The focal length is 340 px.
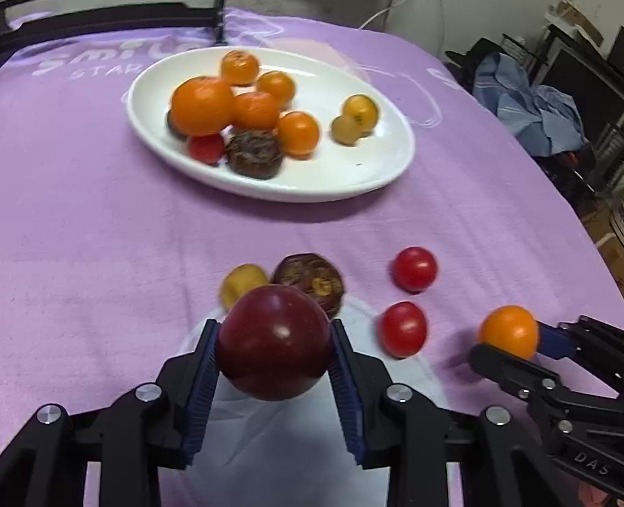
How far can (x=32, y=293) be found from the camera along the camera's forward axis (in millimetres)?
143

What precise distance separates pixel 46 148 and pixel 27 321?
0.158 m

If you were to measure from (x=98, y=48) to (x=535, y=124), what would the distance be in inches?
44.30

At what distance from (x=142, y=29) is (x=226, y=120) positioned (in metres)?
0.314

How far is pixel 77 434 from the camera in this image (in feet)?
0.197

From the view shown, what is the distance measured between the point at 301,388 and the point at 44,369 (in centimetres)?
13.4

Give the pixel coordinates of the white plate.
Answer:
[382, 171]

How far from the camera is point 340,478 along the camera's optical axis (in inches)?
5.50

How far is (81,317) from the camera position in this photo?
0.148 metres

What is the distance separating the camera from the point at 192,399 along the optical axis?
0.255ft

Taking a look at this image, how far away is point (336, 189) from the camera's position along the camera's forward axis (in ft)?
0.676

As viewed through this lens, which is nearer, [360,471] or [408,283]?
[360,471]

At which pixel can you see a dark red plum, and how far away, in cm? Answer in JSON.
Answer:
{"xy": [275, 344], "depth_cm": 9.4}

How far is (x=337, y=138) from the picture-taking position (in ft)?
0.945

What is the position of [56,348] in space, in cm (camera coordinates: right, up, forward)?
(-13.0, -5.1, 13.3)

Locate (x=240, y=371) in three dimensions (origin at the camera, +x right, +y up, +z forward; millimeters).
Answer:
(-21, -36, 96)

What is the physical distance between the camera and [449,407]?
0.177 meters

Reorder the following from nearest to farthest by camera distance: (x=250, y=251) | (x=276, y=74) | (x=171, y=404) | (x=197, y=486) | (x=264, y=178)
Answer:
(x=171, y=404) < (x=197, y=486) < (x=250, y=251) < (x=264, y=178) < (x=276, y=74)

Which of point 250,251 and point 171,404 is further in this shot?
point 250,251
